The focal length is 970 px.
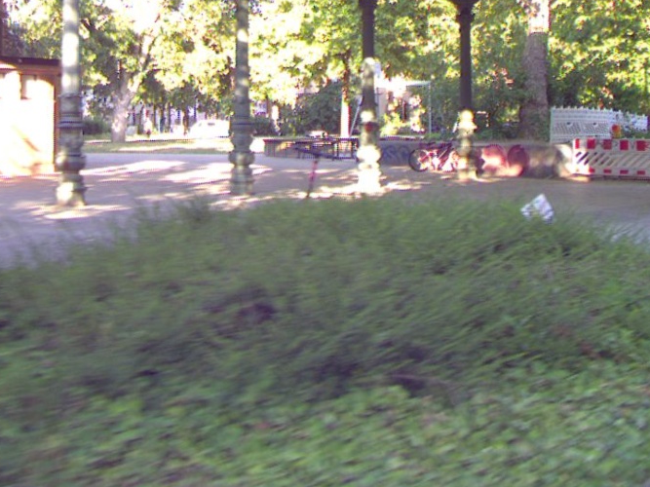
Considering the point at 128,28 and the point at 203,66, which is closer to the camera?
the point at 128,28

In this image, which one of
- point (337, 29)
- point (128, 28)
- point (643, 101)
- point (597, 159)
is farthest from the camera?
point (128, 28)

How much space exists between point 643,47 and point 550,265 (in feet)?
105

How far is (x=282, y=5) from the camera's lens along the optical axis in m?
54.6

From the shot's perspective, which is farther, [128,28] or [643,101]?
[128,28]

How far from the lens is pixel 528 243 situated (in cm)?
689

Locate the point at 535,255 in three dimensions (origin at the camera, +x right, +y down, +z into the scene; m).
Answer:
(1.30, 0.06, 6.53)

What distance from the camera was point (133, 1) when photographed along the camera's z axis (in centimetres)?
5723

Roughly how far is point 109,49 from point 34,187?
37.9 m

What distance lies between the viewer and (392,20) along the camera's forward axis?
50334 mm

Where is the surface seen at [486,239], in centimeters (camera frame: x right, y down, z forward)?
(101, -4, 656)

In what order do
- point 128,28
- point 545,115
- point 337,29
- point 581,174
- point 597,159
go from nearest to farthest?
point 581,174
point 597,159
point 545,115
point 337,29
point 128,28

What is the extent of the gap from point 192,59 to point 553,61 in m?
26.0

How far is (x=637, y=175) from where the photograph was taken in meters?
26.6

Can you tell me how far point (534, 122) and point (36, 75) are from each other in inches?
629

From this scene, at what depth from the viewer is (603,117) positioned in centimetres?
3015

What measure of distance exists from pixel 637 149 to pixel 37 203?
17.0 metres

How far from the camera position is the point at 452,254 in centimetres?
629

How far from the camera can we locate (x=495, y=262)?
6833mm

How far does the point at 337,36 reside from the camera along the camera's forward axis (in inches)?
1938

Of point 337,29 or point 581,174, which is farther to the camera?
point 337,29

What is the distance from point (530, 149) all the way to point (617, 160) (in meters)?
3.54

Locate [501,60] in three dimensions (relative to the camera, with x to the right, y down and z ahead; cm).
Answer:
(549, -561, 3168)
